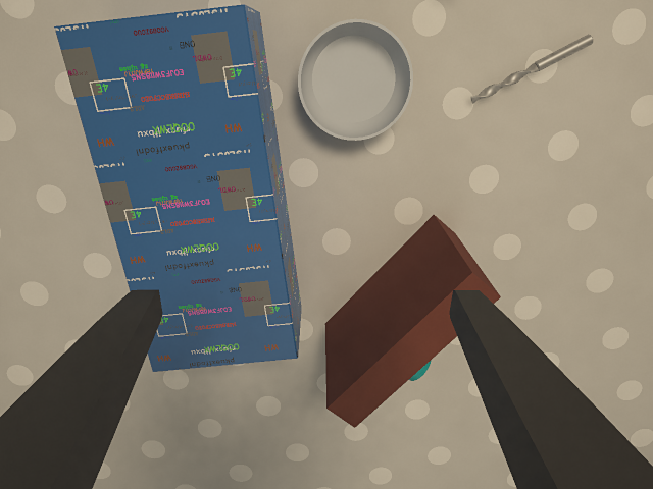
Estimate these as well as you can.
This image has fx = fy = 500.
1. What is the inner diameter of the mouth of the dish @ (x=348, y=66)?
5.8 cm
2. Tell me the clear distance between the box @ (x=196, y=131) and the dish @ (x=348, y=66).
1.7 cm
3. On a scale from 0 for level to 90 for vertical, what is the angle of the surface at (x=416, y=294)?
90 deg
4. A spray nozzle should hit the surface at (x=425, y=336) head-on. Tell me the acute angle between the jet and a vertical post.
0 deg
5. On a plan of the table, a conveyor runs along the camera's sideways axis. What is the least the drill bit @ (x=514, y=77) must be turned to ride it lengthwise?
28 deg
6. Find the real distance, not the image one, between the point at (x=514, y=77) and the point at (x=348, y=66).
9.4 cm
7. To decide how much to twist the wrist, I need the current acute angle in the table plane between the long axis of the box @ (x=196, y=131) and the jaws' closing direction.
83 deg
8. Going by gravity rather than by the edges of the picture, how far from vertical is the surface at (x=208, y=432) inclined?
90 deg
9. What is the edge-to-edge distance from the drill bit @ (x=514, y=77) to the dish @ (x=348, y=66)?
3.9 cm
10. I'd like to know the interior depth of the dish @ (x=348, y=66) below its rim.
1.6 cm
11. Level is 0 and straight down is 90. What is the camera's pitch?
68 deg
